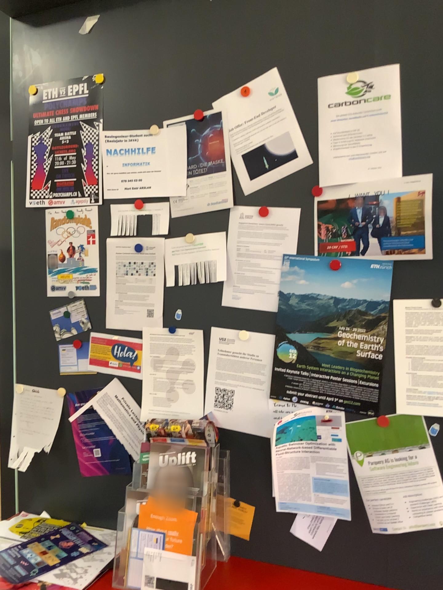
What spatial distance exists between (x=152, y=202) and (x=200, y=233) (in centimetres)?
19

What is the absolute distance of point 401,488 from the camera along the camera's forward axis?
127 centimetres

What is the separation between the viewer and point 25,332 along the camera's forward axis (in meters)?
2.24

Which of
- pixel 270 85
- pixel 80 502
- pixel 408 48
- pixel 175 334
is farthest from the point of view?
pixel 80 502

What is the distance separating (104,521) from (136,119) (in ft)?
4.29

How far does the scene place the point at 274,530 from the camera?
4.61 ft

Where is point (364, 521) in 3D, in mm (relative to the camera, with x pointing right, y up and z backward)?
(385, -621, -1313)

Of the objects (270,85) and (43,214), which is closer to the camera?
(270,85)

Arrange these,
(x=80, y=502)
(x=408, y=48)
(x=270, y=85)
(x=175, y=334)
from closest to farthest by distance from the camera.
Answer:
1. (x=408, y=48)
2. (x=270, y=85)
3. (x=175, y=334)
4. (x=80, y=502)

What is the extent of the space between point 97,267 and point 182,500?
2.52 feet

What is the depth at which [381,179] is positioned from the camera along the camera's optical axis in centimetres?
127

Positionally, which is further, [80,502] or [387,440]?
[80,502]

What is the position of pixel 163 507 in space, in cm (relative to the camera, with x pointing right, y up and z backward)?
(-15, -59, -133)

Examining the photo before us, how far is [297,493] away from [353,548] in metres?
0.20

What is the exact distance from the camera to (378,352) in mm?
1297

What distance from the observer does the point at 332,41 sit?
133 centimetres

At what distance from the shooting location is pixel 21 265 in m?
2.24

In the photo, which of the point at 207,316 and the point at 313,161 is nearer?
the point at 313,161

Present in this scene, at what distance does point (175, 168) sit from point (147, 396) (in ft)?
2.36

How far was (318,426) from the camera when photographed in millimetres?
1347

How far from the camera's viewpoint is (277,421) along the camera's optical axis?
1386mm

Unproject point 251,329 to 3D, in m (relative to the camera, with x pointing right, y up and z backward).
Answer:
(0.09, -0.12, -1.43)

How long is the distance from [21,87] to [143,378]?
55.0 inches
